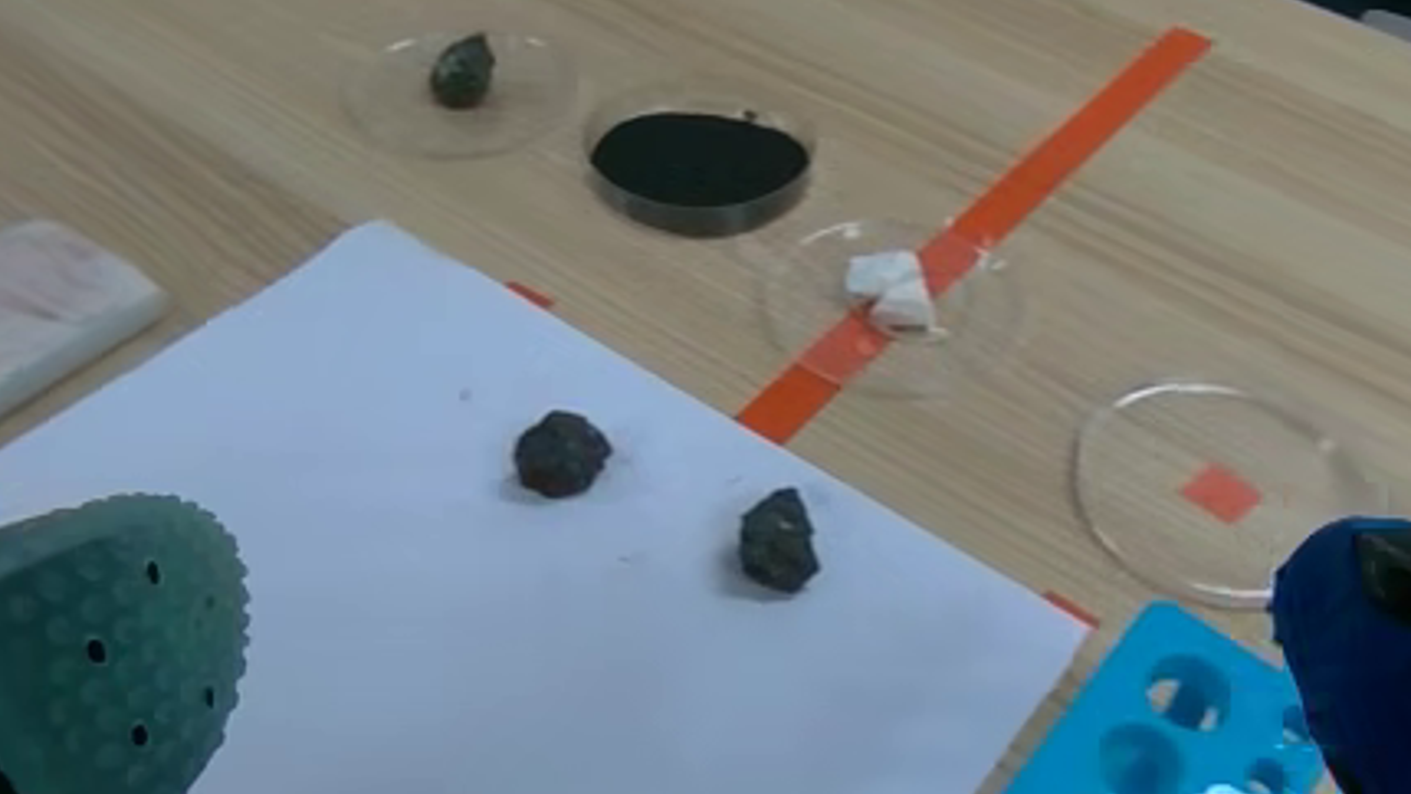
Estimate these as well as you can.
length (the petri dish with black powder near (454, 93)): 9.1 centimetres
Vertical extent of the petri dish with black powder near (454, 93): 2.0 centimetres
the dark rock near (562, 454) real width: 2.6 centimetres
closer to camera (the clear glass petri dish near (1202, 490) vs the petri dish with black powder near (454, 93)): The clear glass petri dish
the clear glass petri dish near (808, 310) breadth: 9.3 centimetres
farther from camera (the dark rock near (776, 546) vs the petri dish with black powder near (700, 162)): The petri dish with black powder
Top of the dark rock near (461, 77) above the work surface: 2.1 centimetres
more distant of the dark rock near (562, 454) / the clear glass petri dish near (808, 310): The clear glass petri dish
